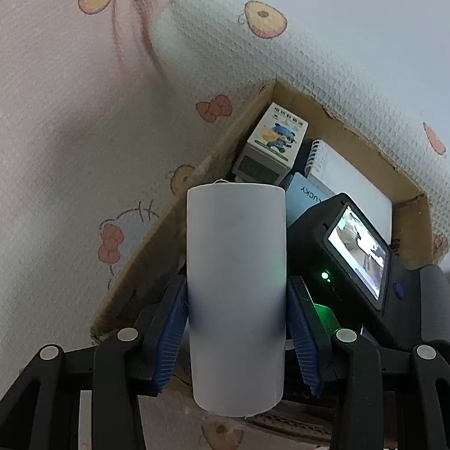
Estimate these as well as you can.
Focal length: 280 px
(1) Is a white cylinder visible?
Solution: Yes
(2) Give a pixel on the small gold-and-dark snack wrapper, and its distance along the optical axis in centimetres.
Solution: I'd need a view that shows the small gold-and-dark snack wrapper, and this one doesn't.
(3) Locate a cartoon carton with one point.
Solution: 275,142
